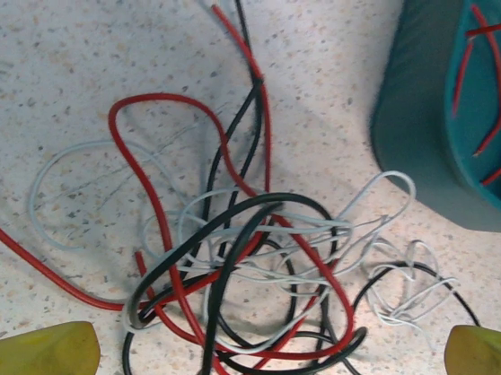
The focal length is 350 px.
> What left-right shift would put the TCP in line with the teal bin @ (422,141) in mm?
right 83 mm
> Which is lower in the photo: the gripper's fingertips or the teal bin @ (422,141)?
the gripper's fingertips
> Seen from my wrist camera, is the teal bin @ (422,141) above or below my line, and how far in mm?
up 22 mm
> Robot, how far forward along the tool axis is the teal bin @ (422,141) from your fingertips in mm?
approximately 124 mm
